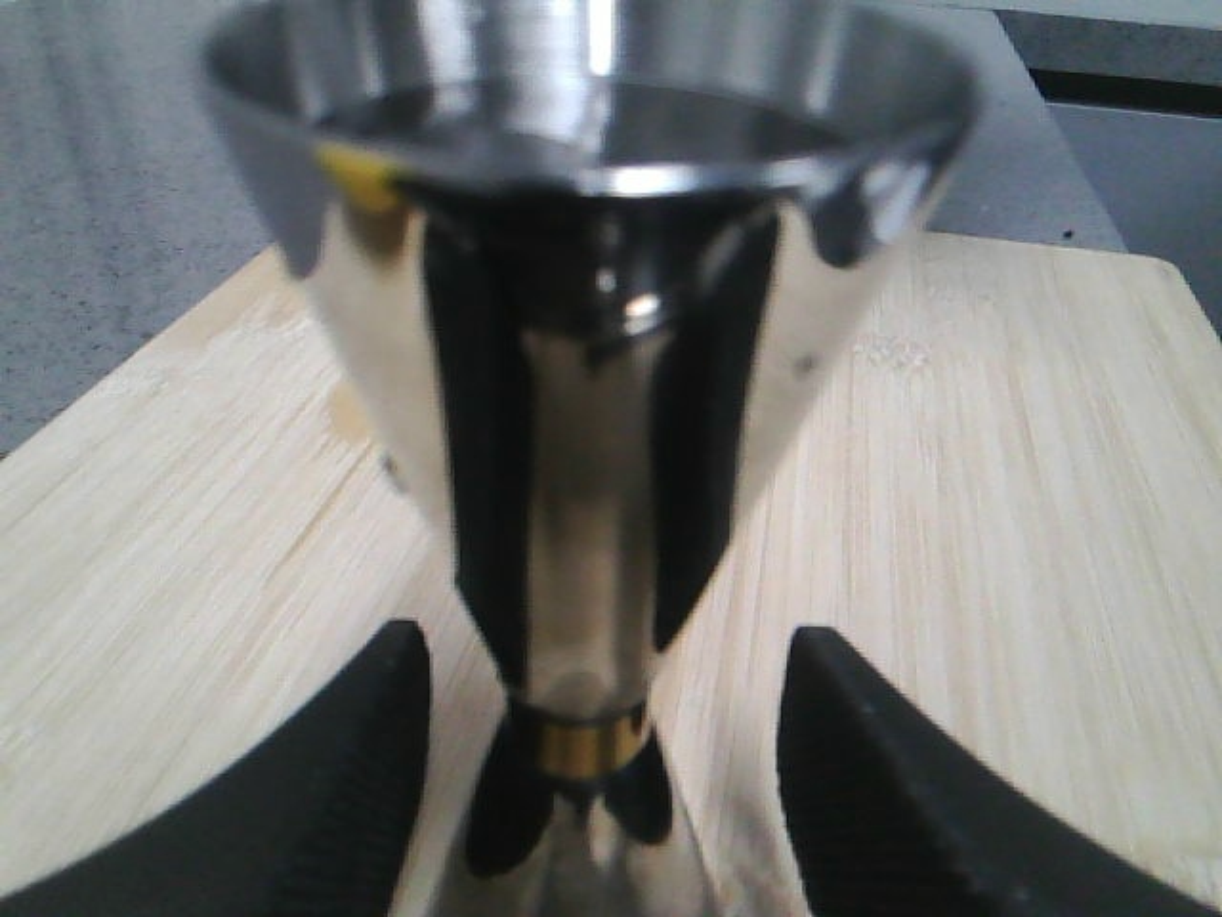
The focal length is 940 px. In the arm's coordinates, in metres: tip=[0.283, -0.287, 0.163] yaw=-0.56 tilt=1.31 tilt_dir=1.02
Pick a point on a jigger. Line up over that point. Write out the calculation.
Jigger: at (587, 237)
Where the gripper would land: (608, 687)
Offset right in the image ≈ 0.000 m
Offset up in the image ≈ -0.027 m, ignoring height (the point only appears above the landing spot because of the viewpoint)
Image right, in the arm's axes = (cos(yaw), sin(yaw)) = (cos(-0.56), sin(-0.56)) = (0.847, -0.531)
Image up, in the arm's axes = (-sin(yaw), cos(yaw)) = (0.531, 0.847)
Move = offset right × image right + offset up × image up = 0.000 × (0.847, -0.531) + (-0.027) × (0.531, 0.847) = (-0.014, -0.023) m
New position = tip + move = (0.283, -0.287) + (-0.014, -0.023) = (0.269, -0.310) m
Length of the move = √((-0.014)² + (-0.023)²) = 0.027 m
Already lined up (within 0.02 m)? 0.027 ≥ 0.02, so no
